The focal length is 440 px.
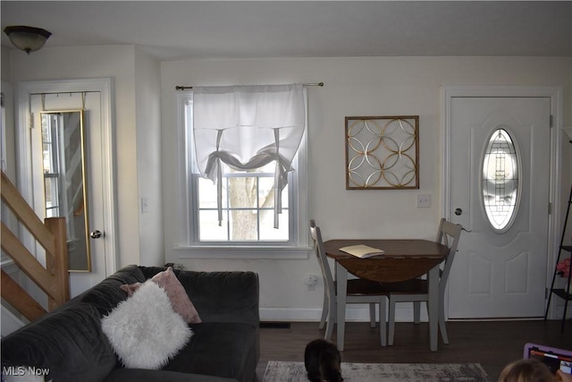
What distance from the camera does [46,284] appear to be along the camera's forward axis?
2516 millimetres

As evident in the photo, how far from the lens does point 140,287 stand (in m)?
2.29

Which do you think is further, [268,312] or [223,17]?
[268,312]

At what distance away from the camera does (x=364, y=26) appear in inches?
111

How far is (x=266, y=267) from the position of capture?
3748 mm

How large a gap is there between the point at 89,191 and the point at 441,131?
279 centimetres

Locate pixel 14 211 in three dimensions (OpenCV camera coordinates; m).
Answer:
(-1.43, 0.11, 2.32)

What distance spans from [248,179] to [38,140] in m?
1.61

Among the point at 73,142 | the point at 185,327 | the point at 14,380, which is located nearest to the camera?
the point at 14,380

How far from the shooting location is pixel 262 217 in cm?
377

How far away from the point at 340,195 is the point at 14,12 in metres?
2.54

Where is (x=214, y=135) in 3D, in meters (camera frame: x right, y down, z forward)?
(-0.59, -0.45, 3.58)

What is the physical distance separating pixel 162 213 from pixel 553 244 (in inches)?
130

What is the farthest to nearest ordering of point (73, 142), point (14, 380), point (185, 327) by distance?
point (73, 142)
point (185, 327)
point (14, 380)

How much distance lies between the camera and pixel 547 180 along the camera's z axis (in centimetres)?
365

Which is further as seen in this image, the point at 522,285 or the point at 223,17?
the point at 522,285

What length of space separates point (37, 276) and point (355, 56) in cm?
277

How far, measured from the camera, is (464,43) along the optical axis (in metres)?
3.22

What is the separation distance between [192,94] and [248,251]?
55.0 inches

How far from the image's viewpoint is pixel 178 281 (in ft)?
8.39

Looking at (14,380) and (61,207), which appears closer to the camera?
(14,380)

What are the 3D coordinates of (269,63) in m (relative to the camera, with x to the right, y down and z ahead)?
(-0.14, -1.06, 3.64)

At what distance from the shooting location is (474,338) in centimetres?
333
